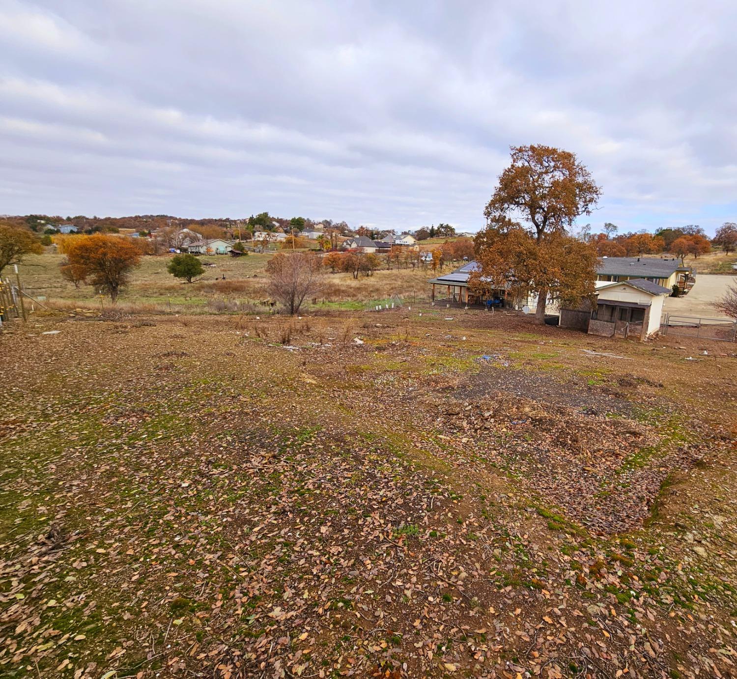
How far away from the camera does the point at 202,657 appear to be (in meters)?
3.80

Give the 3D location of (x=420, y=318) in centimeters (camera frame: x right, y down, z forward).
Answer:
(422, -169, 2867)

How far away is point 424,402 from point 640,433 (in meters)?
5.98

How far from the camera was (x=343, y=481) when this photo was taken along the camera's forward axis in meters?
7.09

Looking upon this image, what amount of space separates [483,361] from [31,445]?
15.3 m

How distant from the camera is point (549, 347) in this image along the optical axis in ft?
65.7

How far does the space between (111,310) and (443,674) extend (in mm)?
28191

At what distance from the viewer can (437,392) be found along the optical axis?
1247cm

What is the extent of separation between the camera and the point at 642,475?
8062 millimetres

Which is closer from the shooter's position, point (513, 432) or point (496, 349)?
point (513, 432)

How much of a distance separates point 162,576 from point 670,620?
21.8 feet

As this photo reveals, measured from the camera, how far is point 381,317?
28484mm

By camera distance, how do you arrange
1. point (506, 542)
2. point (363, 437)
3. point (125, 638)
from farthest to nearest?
point (363, 437)
point (506, 542)
point (125, 638)

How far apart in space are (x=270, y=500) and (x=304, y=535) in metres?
1.09

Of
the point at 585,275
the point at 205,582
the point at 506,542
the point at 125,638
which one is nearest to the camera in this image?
the point at 125,638

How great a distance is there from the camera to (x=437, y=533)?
19.1ft

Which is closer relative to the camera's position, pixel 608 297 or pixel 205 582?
pixel 205 582

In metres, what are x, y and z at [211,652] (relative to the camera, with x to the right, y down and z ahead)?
(-1.71, 3.40, 3.86)

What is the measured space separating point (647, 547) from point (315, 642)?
549 centimetres

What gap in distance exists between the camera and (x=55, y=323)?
18.8 m

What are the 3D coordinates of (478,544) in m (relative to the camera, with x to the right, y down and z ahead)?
(1.75, 3.26, 5.65)

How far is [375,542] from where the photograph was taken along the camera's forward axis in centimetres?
560

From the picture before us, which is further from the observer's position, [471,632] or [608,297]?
[608,297]
